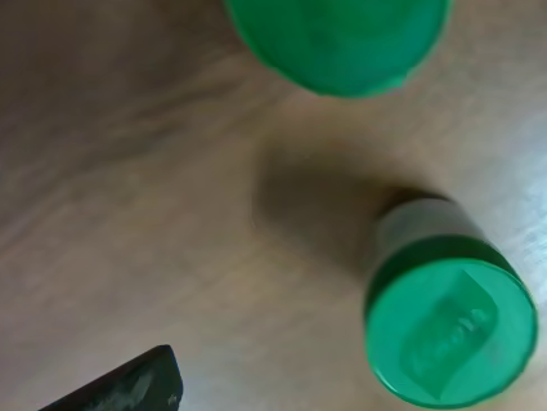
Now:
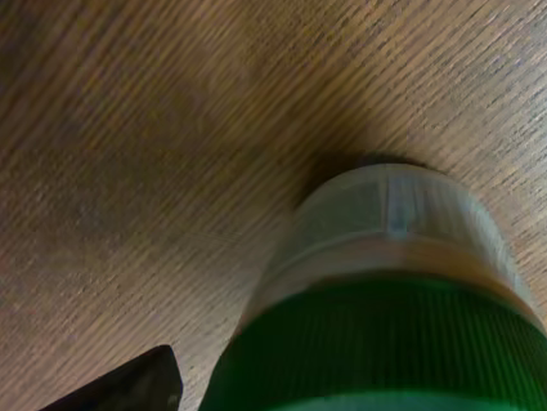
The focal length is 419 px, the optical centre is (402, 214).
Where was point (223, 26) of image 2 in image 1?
[368, 117]
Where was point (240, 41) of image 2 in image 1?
[374, 126]
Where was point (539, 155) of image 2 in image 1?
[514, 208]
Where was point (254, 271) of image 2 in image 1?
[343, 251]
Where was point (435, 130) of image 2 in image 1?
[462, 186]
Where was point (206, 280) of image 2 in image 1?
[312, 253]
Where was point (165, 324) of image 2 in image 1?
[276, 278]
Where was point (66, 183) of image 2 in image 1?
[252, 182]
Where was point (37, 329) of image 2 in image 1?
[194, 270]
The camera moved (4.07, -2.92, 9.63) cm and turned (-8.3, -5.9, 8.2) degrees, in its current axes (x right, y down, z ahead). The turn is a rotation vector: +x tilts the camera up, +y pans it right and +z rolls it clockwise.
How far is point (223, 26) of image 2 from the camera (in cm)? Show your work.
Match in image 1: (368, 117)
Lens distortion: small
Corrected for the turn = (368, 117) rotated by (8.3, 5.9, -8.2) degrees = (392, 54)
Disparity in x = 392 - 223 = 169 px
Pixels from centre = 392 - 402 = -10 px
Depth = (focal length * move right - pixels from centre * move ahead) / disparity = (419 * 4.07 - (-10) * 9.63) / 169 = (1705.33 - (-96.3)) / 169 = 1801.63 / 169 = 10.7 cm
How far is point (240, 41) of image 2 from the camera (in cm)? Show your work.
Match in image 1: (374, 126)
Lens distortion: small
Corrected for the turn = (374, 126) rotated by (8.3, 5.9, -8.2) degrees = (400, 63)
Disparity in x = 400 - 240 = 160 px
Pixels from centre = 400 - 402 = -2 px
Depth = (focal length * move right - pixels from centre * move ahead) / disparity = (419 * 4.07 - (-2) * 9.63) / 160 = (1705.33 - (-19.26)) / 160 = 1724.59 / 160 = 10.8 cm
